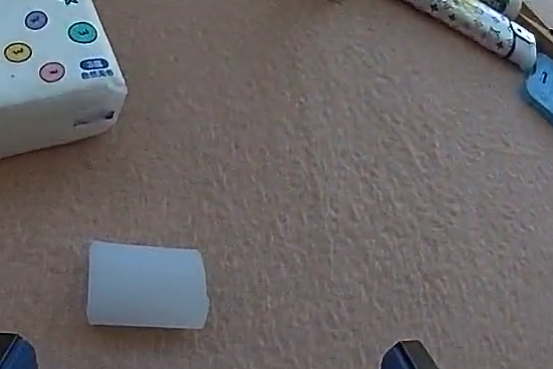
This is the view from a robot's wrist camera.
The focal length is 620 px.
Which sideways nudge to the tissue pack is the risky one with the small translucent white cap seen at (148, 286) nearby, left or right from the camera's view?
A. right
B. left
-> A
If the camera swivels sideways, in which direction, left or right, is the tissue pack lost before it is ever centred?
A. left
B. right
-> B
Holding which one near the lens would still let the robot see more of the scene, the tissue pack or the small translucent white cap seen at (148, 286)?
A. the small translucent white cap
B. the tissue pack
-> A
